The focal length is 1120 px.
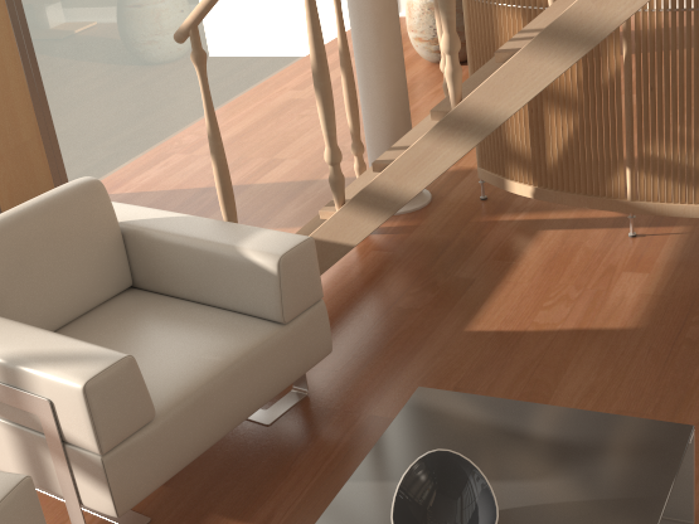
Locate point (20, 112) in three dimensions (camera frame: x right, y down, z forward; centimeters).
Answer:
(-150, -68, 512)

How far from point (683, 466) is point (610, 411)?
0.57 metres

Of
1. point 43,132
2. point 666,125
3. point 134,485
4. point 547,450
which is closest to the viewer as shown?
point 547,450

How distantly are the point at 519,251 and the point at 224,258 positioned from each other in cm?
145

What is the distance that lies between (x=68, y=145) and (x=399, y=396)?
271cm

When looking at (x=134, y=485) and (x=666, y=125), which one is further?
(x=666, y=125)

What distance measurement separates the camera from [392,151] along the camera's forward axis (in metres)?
3.45

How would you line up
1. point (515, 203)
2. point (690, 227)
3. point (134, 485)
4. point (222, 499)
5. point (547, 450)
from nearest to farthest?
1. point (547, 450)
2. point (134, 485)
3. point (222, 499)
4. point (690, 227)
5. point (515, 203)

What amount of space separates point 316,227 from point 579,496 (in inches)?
67.0

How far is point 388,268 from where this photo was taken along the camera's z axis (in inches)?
168

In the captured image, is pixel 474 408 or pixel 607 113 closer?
pixel 474 408

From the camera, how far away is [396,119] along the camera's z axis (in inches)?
182

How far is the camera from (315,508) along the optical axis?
2.98m

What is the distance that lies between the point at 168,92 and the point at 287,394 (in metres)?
3.03

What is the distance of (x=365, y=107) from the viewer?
182 inches

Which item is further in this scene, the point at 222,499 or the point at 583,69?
the point at 583,69

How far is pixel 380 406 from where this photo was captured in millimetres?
3396

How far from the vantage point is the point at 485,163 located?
465 cm

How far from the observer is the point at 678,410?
3168mm

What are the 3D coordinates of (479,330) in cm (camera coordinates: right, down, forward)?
(43, 23, 374)

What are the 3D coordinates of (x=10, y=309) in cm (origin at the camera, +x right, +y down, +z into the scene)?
(-95, 13, 313)

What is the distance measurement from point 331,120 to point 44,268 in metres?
0.94

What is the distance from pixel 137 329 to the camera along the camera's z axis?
3190 millimetres
